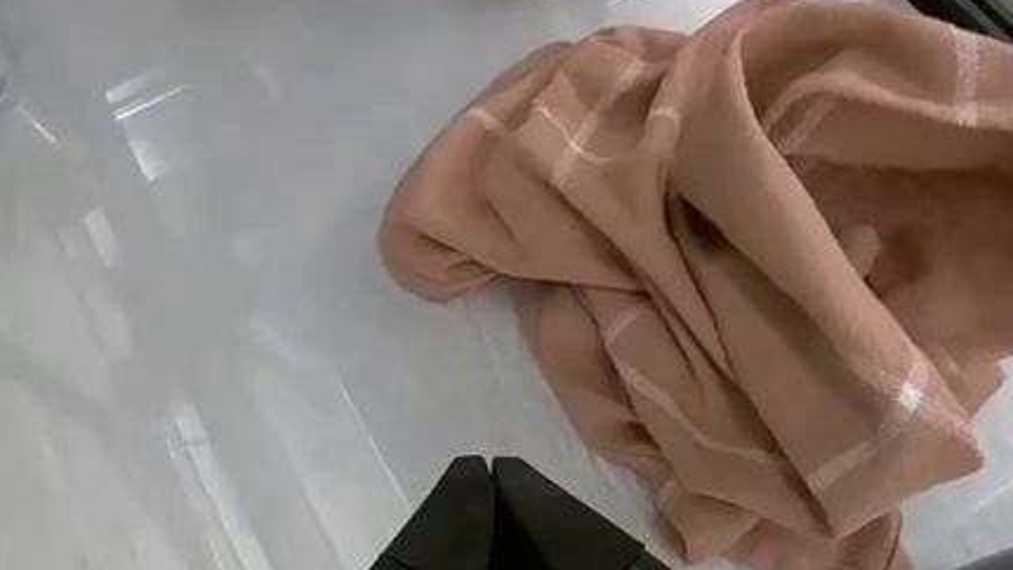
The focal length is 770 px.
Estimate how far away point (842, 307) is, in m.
0.242
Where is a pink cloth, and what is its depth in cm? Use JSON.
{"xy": [788, 239], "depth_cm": 25.0}
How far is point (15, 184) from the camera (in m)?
0.410
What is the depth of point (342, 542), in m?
0.335
